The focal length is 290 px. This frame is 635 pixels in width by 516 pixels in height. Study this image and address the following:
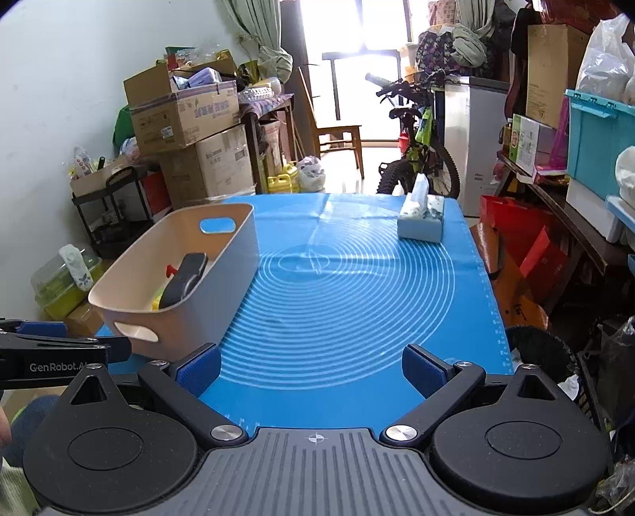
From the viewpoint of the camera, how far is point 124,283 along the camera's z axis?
427 mm

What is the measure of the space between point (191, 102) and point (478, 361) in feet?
4.04

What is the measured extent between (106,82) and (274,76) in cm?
112.2

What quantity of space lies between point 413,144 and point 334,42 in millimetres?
2399

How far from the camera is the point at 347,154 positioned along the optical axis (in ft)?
8.79

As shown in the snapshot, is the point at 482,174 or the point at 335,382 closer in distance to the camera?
the point at 335,382

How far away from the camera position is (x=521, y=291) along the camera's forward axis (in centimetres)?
74.5

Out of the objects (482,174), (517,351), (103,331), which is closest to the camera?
(103,331)

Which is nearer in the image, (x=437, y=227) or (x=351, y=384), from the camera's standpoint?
(x=351, y=384)

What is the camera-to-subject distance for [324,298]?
473 millimetres

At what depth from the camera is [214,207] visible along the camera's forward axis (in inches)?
21.34

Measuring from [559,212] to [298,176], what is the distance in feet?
5.51

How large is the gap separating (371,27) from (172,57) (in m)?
2.19

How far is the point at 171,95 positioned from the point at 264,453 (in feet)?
3.93

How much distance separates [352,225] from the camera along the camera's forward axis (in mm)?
660

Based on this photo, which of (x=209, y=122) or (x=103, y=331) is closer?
(x=103, y=331)

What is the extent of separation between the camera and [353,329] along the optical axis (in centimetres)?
41.4

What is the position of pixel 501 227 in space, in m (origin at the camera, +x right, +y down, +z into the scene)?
(0.753, -0.211, 1.025)

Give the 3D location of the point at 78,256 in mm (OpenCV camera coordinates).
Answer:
(-907, -90, 874)

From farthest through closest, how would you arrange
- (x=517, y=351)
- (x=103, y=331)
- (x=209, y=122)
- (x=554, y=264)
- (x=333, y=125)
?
(x=333, y=125) → (x=209, y=122) → (x=554, y=264) → (x=517, y=351) → (x=103, y=331)

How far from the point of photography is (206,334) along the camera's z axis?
1.200ft

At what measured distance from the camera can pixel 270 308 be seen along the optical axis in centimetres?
46.8

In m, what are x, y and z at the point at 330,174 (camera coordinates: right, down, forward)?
(0.130, -0.875, 2.379)
